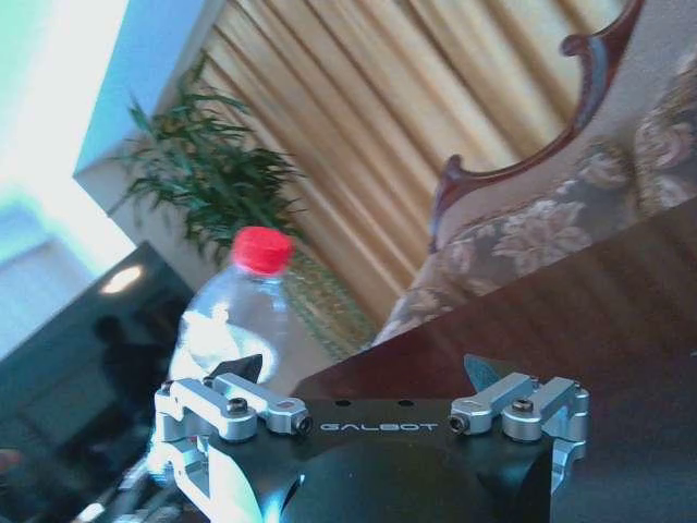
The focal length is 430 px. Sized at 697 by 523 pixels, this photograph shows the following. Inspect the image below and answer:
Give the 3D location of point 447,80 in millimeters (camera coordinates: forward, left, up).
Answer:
(2063, -502, 897)

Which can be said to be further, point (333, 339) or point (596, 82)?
point (333, 339)

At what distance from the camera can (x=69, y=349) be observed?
7.407 feet

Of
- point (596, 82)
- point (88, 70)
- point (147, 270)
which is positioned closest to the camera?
point (596, 82)

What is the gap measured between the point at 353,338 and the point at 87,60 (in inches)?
74.36

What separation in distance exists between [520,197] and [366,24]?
1.252 m

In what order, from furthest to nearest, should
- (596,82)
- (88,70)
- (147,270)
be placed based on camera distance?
(147,270), (88,70), (596,82)

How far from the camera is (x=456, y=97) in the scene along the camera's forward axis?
208.6cm

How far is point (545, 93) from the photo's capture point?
1.931 metres

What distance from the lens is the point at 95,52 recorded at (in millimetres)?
1963

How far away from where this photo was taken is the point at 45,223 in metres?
2.593

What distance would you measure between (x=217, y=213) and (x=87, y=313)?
3.083 feet

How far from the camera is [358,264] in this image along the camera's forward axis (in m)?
2.911

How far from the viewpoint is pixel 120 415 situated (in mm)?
2297

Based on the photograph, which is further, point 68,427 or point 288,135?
point 288,135

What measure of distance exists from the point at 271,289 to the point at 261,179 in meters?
2.060

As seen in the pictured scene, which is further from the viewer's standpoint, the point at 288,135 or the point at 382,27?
the point at 288,135

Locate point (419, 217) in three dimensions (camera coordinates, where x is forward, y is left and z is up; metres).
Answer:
(2.556, -0.455, 0.282)

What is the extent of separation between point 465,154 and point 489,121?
22.9 cm

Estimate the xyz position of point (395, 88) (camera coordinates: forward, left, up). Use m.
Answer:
(2.236, -0.274, 0.925)

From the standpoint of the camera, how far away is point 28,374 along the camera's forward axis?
86.08 inches

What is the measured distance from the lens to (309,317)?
7.523 ft

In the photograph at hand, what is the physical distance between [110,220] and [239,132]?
975mm
